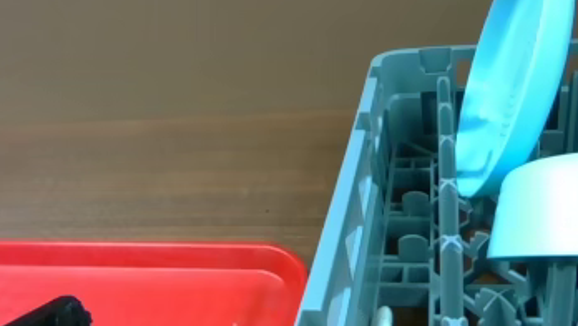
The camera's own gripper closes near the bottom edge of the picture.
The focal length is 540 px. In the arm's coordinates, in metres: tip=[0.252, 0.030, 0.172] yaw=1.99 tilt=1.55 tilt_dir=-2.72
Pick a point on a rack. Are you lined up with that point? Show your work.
Rack: pixel (359, 228)
Spot straight below the gripper: below the picture
Error right in the picture ≈ -0.005 m
Error up in the picture ≈ 0.172 m
Picture right, in the arm's axes = (cos(yaw), sin(yaw)) = (cos(1.99), sin(1.99)) = (-0.407, 0.913)
Picture up, in the arm's axes = (-sin(yaw), cos(yaw)) = (-0.913, -0.407)
Move = error right × picture right + error up × picture up = -0.005 × (-0.407, 0.913) + 0.172 × (-0.913, -0.407) = (-0.155, -0.075) m
Goal = tip + move = (0.252, 0.030) + (-0.155, -0.075) = (0.097, -0.045) m
Length of the move = √((-0.155)² + (-0.075)²) = 0.172 m
Lined up (within 0.02 m)? 0.172 ≥ 0.02, so no
